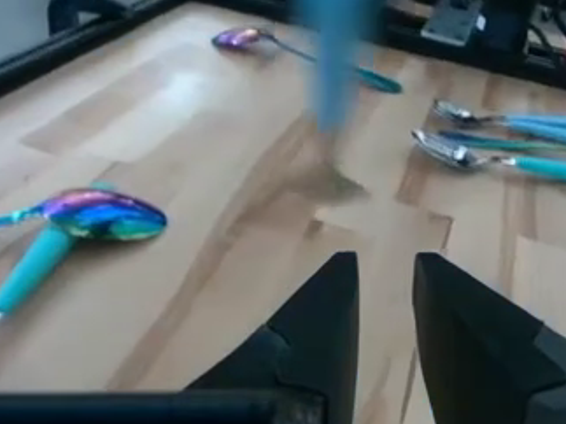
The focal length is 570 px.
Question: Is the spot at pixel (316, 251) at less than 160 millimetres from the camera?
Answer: no

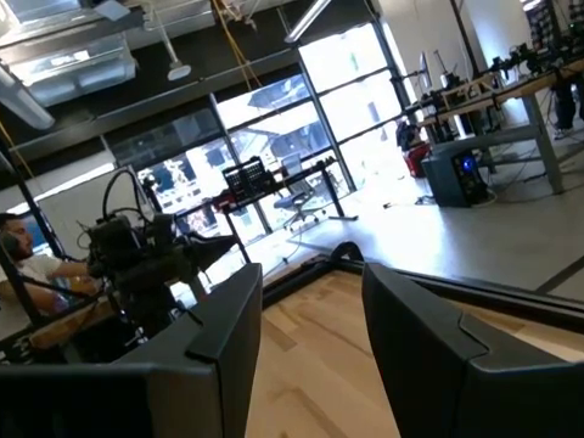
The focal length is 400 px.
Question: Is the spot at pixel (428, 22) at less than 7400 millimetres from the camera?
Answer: yes

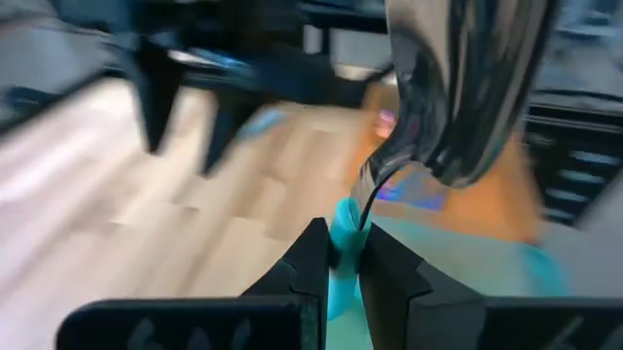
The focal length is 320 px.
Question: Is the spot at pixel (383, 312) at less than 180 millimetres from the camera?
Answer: yes

